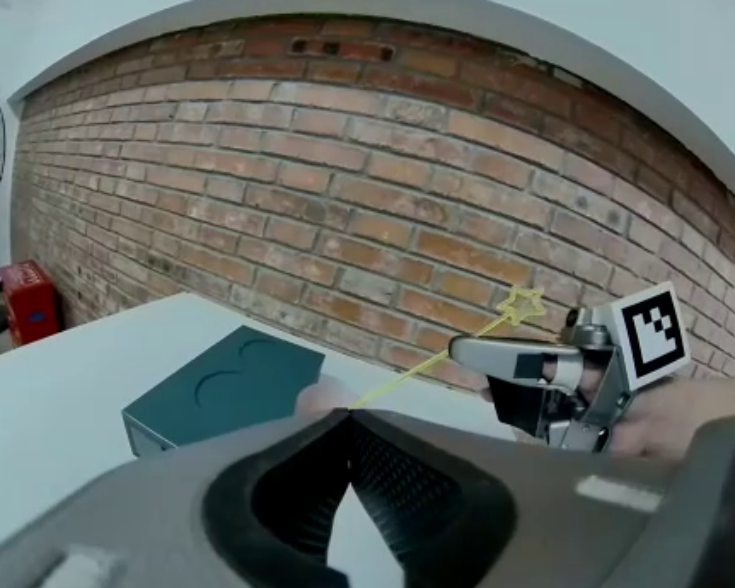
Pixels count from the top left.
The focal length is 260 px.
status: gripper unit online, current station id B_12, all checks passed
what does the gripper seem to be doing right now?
it seems to be handling a thin yellow wand over a white table.

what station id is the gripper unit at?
the gripper unit is at station B_12.

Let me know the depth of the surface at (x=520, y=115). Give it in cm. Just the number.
39.2

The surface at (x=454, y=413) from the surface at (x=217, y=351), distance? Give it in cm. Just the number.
41.8

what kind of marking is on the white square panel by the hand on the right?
a black and white blocky tag pattern

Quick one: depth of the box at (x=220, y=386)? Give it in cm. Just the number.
25.3

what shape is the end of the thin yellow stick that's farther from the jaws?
a star

